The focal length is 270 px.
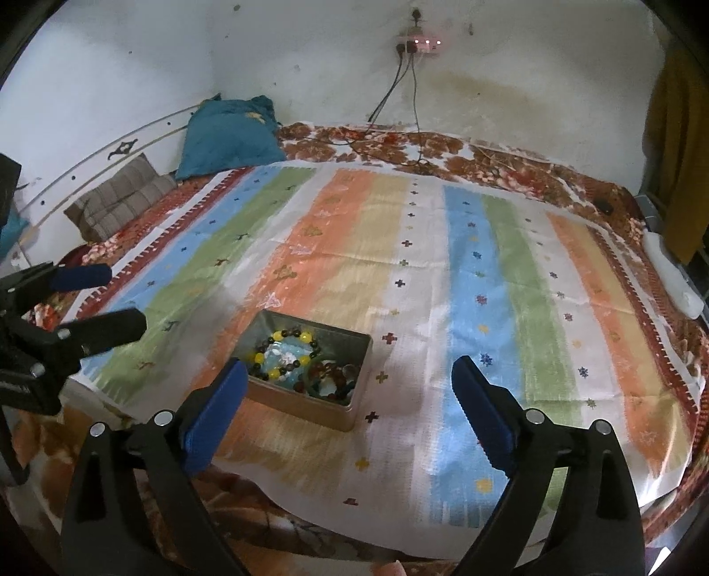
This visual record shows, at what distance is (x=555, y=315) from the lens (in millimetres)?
388

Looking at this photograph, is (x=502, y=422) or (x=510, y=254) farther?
(x=510, y=254)

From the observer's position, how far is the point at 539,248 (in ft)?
1.73

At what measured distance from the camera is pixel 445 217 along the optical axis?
59.4 centimetres

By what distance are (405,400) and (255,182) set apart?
72.1cm

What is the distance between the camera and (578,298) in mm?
416

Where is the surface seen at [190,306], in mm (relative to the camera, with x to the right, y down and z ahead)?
(-266, 28, 386)

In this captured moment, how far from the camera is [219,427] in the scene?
7.8 centimetres

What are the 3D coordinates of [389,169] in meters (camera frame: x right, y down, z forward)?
(0.113, -0.379, 0.795)

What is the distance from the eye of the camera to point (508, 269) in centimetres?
46.9

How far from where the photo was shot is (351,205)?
2.028ft

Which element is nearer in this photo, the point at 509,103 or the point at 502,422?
the point at 502,422

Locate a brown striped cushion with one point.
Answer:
[118, 196]

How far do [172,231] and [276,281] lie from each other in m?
0.37

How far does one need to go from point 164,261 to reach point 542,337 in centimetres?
73.0

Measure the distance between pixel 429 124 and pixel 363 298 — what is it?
889mm

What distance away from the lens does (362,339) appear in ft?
0.96

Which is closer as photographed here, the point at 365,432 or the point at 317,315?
the point at 365,432
